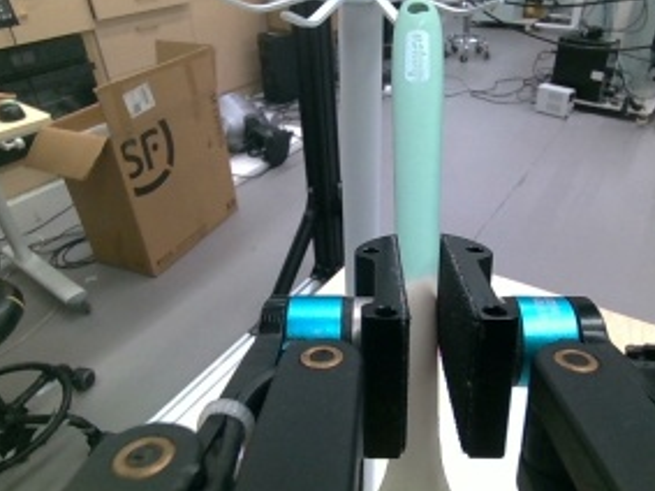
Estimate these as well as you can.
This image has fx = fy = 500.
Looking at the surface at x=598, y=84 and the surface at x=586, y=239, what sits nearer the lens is the surface at x=586, y=239.
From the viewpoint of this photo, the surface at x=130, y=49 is 8 ft away.
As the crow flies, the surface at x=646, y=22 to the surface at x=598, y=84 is 2 ft.
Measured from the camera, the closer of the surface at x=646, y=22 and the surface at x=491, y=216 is the surface at x=491, y=216.
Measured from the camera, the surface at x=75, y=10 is 8 ft away.
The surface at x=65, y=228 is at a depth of 7 ft.
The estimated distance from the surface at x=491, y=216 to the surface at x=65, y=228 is 6 ft.
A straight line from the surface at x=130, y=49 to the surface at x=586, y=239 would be 7 ft long.
